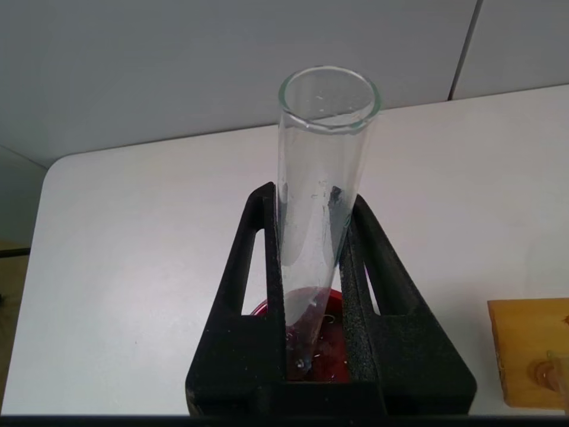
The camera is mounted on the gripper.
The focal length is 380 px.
### Distance from the spot at pixel (204, 202) to the spot at pixel (158, 308) in inches?
3.8

### How far into the scene is the spot at pixel (204, 202), counting from the camera in inches?
13.2

### Report the depth value at the spot at pixel (158, 308). (Unit: inches)
12.4

### Is the separation between the spot at pixel (13, 251) and the camera under 20 inches? Return a boolean.
false

### depth from camera for the spot at pixel (138, 51)
(Unit: inches)
9.7

### how far apart the spot at pixel (138, 51) and the spot at pixel (402, 99)
(Unit: inches)
7.9

### Where along the depth axis is the spot at pixel (441, 85), counting from the camera in inches?
11.5

### How far off is the spot at pixel (402, 99) from whoever took this picture in inches?
12.2

